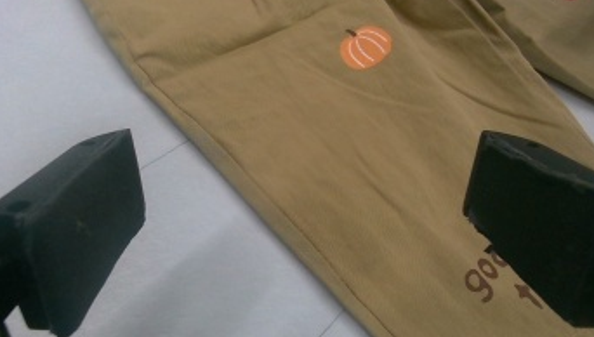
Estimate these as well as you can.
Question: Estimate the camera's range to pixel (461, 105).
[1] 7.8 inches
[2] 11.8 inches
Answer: 1

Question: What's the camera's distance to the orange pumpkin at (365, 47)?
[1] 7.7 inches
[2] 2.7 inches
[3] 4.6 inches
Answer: 1

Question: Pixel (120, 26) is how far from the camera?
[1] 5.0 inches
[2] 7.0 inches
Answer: 2

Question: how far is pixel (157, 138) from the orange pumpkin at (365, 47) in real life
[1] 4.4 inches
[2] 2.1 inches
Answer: 1

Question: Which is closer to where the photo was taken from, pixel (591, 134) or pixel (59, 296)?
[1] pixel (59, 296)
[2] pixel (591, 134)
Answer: 1

